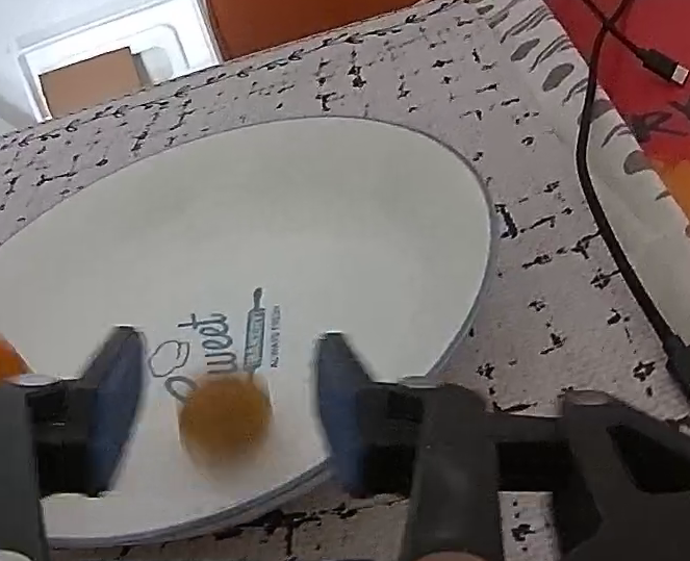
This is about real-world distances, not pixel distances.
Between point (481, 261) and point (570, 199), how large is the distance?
8.6cm

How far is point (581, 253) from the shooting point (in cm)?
25.5

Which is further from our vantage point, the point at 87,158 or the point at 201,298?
the point at 87,158

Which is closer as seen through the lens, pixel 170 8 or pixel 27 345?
pixel 27 345

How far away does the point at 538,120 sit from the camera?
1.095 feet

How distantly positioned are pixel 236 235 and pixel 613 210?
146 mm

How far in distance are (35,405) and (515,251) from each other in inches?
8.03

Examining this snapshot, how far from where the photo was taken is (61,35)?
1683 mm

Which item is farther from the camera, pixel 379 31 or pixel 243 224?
pixel 379 31

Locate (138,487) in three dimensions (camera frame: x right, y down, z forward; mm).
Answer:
(-58, 62, 217)

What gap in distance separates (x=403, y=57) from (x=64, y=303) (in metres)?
0.235

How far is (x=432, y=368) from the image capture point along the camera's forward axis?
18.4 centimetres

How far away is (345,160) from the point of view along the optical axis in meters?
0.299

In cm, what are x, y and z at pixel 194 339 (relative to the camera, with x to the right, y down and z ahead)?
(-5.4, 2.2, 27.7)

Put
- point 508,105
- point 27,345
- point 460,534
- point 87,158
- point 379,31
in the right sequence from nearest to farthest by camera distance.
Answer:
point 460,534
point 27,345
point 508,105
point 87,158
point 379,31

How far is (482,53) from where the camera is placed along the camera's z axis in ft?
1.310

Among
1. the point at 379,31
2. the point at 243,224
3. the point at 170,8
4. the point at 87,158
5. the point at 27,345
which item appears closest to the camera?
the point at 27,345

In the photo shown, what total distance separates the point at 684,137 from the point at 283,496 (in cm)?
23.2

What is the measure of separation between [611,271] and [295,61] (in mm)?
302

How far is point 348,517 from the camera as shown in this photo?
0.204 m

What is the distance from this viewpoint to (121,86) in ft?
5.700

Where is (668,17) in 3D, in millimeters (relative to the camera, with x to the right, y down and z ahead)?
(186, -139, 393)

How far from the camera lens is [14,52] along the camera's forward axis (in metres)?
1.721
